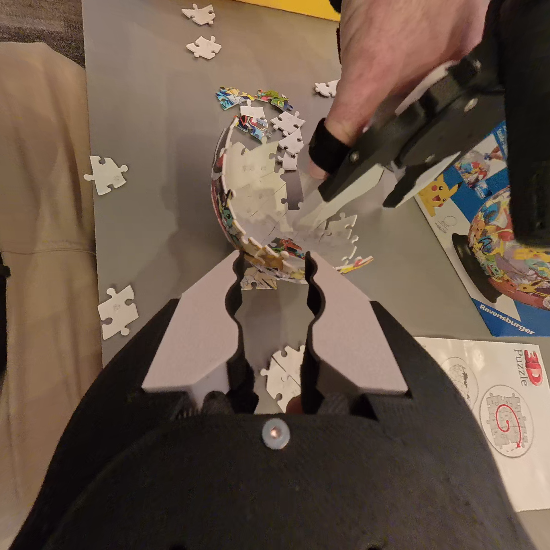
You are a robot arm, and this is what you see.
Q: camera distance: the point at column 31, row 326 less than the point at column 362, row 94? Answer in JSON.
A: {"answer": false}
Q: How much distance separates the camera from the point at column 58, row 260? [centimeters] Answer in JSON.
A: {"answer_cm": 19.2}
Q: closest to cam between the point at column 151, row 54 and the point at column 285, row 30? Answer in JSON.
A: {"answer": "point at column 151, row 54"}
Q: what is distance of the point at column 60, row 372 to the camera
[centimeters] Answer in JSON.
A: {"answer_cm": 17.0}
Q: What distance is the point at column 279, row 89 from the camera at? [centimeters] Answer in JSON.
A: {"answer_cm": 28.5}
